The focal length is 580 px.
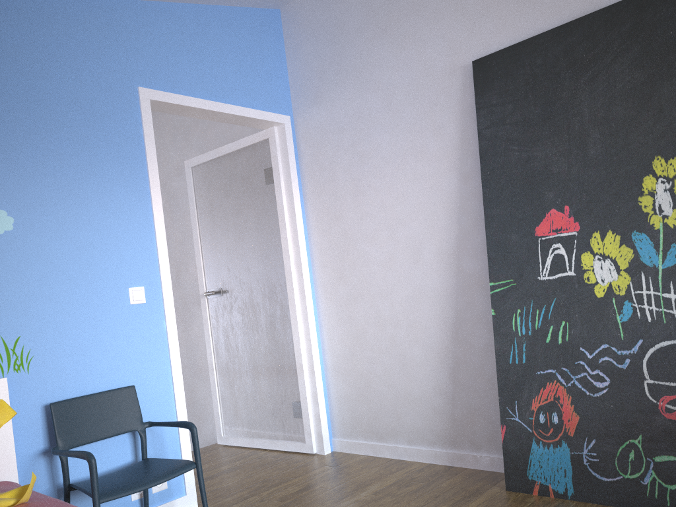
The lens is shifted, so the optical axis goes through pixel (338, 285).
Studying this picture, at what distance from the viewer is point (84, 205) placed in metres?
2.67

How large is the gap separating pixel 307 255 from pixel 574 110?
178cm

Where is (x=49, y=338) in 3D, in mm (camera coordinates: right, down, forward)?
(-1236, 225, 2501)

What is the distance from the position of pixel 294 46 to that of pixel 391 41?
775mm

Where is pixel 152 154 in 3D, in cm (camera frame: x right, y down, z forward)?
(-93, -66, 294)

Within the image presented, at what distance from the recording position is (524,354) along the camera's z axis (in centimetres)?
260

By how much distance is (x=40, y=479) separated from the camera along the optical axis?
242cm

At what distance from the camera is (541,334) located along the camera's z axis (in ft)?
8.36

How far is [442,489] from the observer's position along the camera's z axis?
9.05 feet

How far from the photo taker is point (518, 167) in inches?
104

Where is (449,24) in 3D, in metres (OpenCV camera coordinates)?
(0.56, -1.31, 2.93)

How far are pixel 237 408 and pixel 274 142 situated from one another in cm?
183

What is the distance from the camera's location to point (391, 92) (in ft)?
10.5

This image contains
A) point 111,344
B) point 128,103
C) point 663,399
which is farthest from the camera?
point 128,103

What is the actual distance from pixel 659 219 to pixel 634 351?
519 millimetres

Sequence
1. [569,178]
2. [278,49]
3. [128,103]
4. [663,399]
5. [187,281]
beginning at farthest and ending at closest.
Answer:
[187,281] → [278,49] → [128,103] → [569,178] → [663,399]

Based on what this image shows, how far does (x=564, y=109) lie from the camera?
8.22 feet

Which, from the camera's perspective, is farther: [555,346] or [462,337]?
[462,337]

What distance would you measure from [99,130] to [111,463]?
1.54 metres

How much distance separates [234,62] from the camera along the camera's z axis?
11.2 ft

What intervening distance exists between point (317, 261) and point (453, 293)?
99 centimetres

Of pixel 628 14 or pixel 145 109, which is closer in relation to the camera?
pixel 628 14

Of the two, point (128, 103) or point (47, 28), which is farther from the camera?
point (128, 103)
